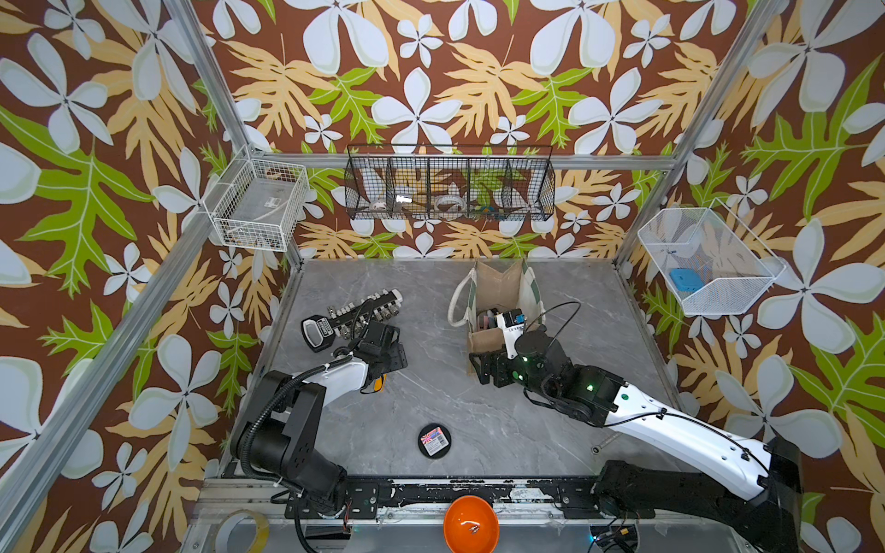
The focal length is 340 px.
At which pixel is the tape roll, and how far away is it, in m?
(259, 544), 0.670 m
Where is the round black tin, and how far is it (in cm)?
(434, 440), 82.0 cm
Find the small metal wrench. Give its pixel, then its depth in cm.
(595, 450), 82.2 cm
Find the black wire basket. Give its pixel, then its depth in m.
(404, 182), 0.998 m
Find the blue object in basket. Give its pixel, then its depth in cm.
(686, 280), 82.3 cm
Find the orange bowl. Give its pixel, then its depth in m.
(471, 524), 0.719 m
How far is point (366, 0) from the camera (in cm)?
68.5
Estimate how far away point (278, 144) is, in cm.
92.7
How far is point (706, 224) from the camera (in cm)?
86.0
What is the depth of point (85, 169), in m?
0.514
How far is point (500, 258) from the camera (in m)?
1.264
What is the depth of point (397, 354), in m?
0.865
